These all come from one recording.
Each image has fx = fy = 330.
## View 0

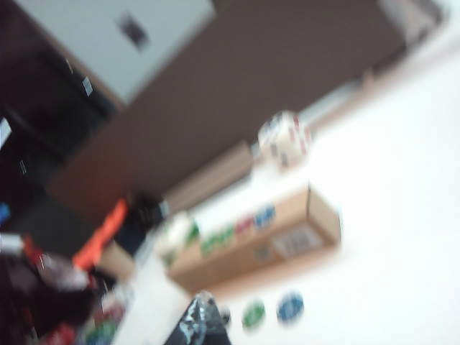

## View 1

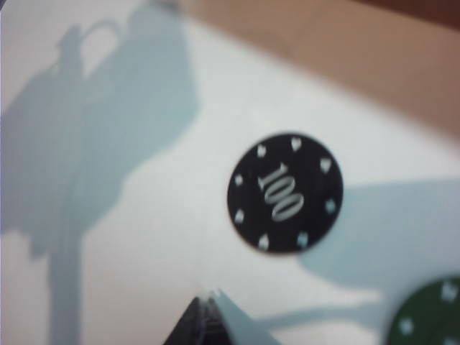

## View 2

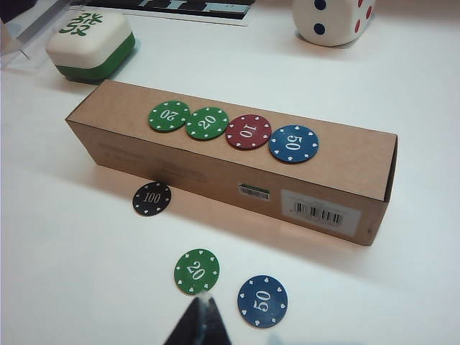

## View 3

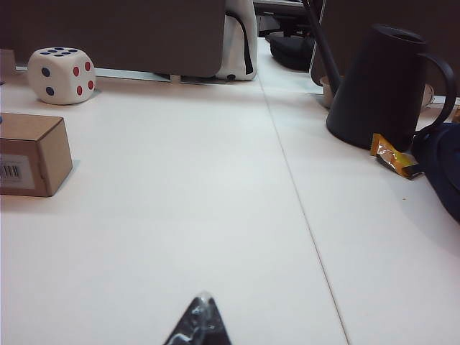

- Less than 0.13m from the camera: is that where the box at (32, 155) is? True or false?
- false
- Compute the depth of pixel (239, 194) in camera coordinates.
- Maybe 0.39m.
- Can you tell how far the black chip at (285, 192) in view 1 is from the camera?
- Roughly 0.10m.
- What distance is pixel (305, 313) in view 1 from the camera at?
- Close to 0.09m.
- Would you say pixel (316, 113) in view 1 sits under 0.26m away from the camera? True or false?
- true
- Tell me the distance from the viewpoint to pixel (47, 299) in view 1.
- Approximately 0.15m.
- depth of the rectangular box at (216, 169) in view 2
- Close to 0.27m.
